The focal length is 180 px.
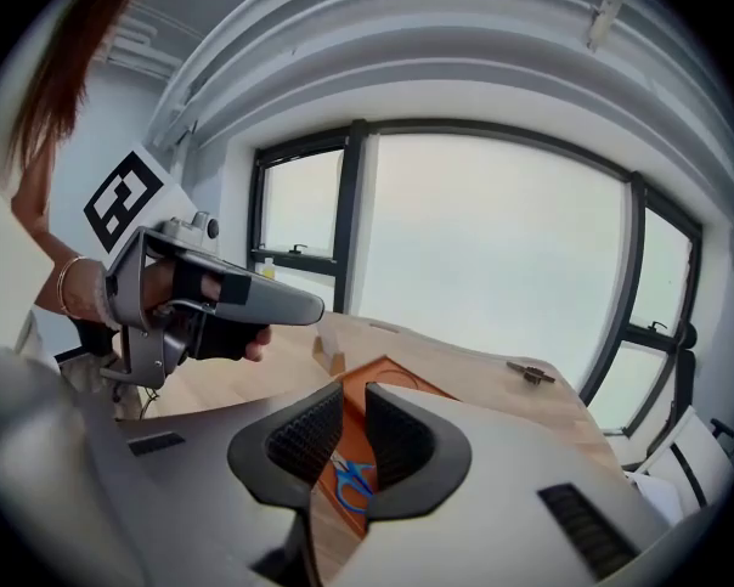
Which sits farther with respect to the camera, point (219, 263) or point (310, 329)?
point (310, 329)

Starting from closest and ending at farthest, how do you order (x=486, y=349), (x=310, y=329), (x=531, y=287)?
(x=310, y=329)
(x=531, y=287)
(x=486, y=349)

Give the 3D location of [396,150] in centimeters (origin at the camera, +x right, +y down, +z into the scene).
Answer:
(16.9, -78.4, 85.2)

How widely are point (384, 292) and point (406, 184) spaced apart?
60.8 cm

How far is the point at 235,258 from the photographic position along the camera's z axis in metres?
1.19

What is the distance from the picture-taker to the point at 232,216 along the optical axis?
3.587ft

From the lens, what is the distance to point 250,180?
3.744ft

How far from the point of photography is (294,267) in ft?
3.88

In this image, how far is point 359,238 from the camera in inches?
39.97

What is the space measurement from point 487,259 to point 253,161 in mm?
1734

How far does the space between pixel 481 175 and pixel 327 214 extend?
34.68 inches

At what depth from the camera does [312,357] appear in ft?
1.49

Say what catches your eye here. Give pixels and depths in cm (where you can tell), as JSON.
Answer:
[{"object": "box", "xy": [391, 374], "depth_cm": 33.7}, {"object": "scissors", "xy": [353, 480]}]

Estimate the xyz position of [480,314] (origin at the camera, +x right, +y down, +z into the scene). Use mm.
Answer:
(594, 108, 878)

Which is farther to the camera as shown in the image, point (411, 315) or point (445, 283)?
point (411, 315)

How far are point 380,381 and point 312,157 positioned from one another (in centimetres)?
129.8

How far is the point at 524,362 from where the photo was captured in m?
0.52

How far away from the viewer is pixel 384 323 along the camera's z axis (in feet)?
2.43
